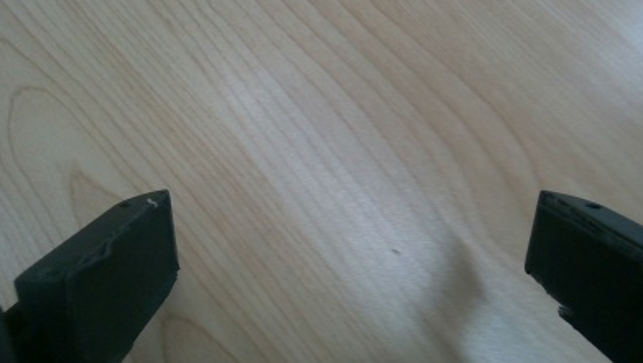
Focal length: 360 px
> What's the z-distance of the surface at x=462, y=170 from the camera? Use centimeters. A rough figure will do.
13 cm
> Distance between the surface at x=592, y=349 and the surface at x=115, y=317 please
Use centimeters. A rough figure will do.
13 cm
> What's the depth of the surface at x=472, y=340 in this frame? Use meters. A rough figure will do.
0.11 m
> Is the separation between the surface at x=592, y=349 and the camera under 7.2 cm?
no
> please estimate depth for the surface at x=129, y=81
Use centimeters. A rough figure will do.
13 cm
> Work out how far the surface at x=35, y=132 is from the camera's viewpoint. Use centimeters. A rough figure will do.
12 cm
